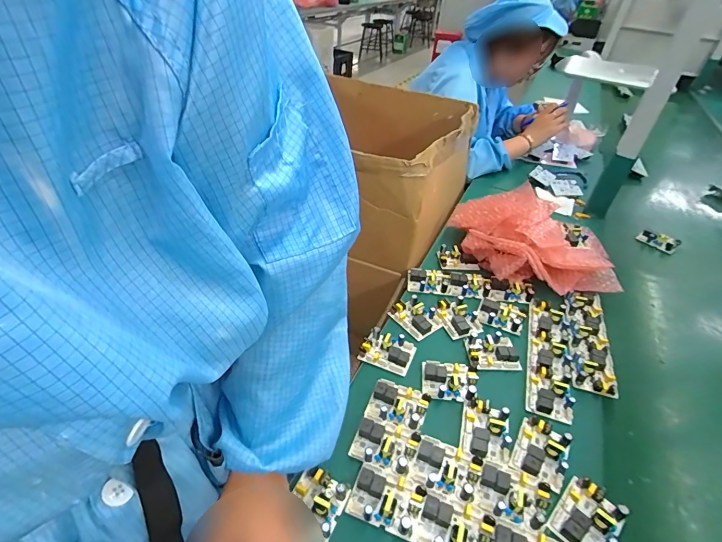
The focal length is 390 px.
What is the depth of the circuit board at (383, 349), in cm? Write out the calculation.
Edges: (363, 340), (413, 359)
Physical size ≈ 8.5 cm
Size in pixels = √((413 - 363)² + (359 - 340)²) = 53 px
Depth = focal length × physical size / size in pixels = 390 × 8.5 / 53 = 62.5 cm
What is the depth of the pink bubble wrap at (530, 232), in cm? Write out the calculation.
Edges: (486, 195), (612, 292)
Physical size ≈ 33.4 cm
Size in pixels = √((612 - 486)² + (292 - 195)²) = 159 px
Depth = focal length × physical size / size in pixels = 390 × 33.4 / 159 = 81.9 cm
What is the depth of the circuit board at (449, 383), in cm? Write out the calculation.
Edges: (421, 373), (478, 379)
Physical size ≈ 8.5 cm
Size in pixels = √((478 - 421)² + (379 - 373)²) = 57 px
Depth = focal length × physical size / size in pixels = 390 × 8.5 / 57 = 58.2 cm
